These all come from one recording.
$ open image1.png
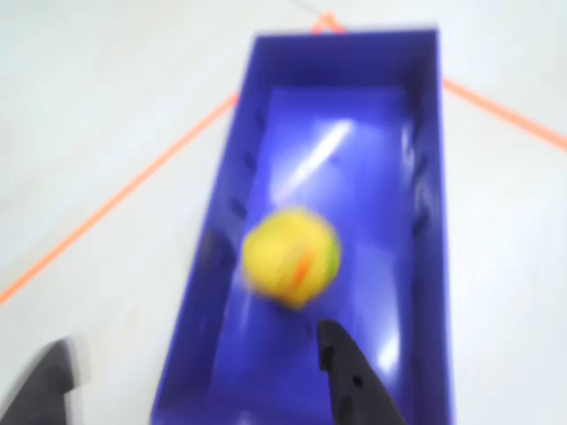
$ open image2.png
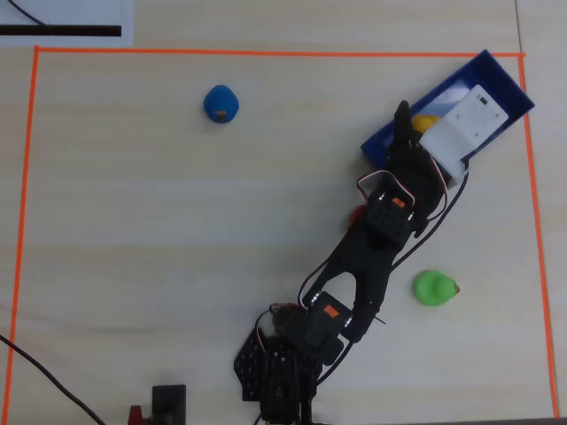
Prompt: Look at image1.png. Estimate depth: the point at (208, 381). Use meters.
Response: 0.195 metres.

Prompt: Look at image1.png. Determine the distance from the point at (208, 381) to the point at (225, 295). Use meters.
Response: 0.055 metres.

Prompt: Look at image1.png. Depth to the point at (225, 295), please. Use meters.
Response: 0.216 metres.

